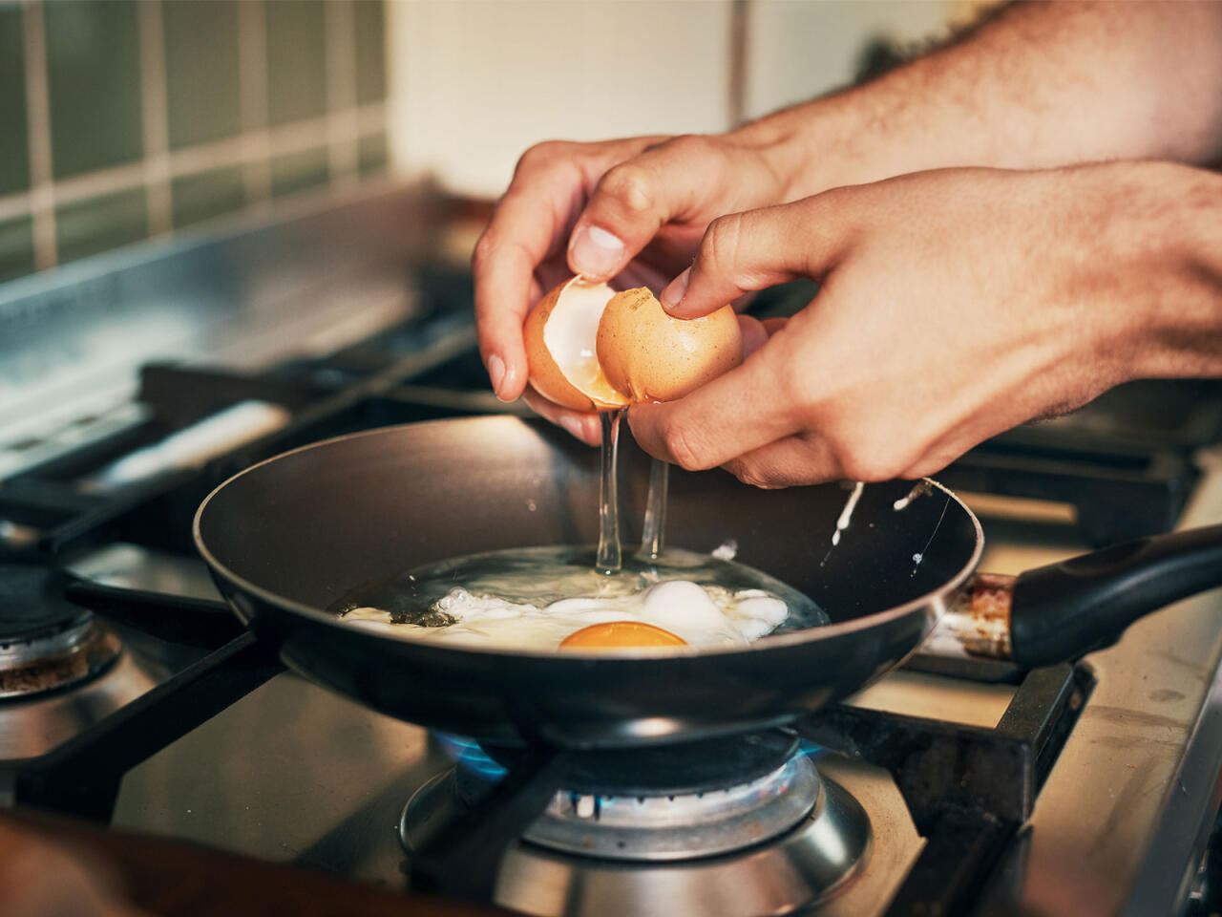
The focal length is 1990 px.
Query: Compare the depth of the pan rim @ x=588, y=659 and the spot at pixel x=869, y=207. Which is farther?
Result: The spot at pixel x=869, y=207.
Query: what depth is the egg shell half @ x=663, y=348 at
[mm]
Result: 660mm.
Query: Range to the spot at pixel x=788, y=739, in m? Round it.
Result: 0.61m.
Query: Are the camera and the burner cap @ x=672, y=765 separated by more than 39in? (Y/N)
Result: N.
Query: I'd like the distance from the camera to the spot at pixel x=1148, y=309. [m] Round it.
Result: 0.62m.
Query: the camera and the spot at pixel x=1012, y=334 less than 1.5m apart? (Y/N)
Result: Y.
